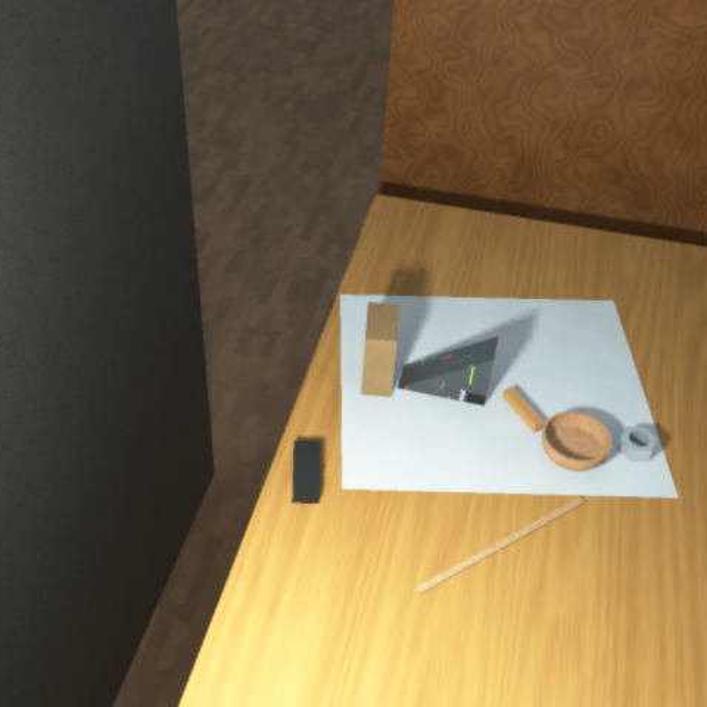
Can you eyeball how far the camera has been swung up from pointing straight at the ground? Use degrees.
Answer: 47 deg.
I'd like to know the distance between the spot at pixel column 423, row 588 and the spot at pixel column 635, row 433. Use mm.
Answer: 351 millimetres.
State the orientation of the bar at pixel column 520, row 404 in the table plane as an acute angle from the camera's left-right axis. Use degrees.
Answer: 62 deg.
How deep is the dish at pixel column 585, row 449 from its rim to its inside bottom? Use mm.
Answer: 20 millimetres.
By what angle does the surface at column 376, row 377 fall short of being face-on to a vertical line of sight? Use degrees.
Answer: 90 deg.
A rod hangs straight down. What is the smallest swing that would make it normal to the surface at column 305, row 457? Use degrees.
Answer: 0 deg.
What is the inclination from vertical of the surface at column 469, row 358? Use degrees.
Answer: 54 deg.
